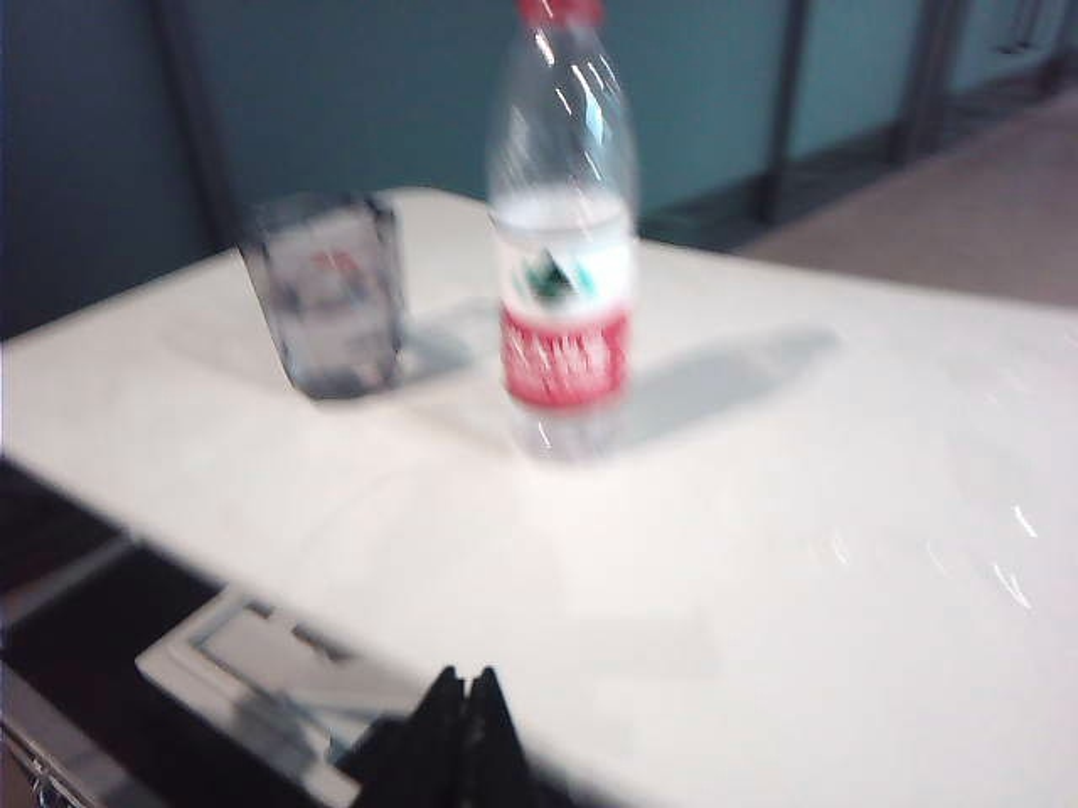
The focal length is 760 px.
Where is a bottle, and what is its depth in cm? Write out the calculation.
Pixel: (560, 150)
Endpoints: (496, 229), (634, 229)
Size in the image = 634 - 496 = 138 px
Real size ≈ 6.2 cm
Depth = focal length × real size / size in the image = 760 × 6.2 / 138 = 34.1 cm
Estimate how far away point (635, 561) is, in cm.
34.3
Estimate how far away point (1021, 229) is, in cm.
293.0
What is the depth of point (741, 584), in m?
0.33
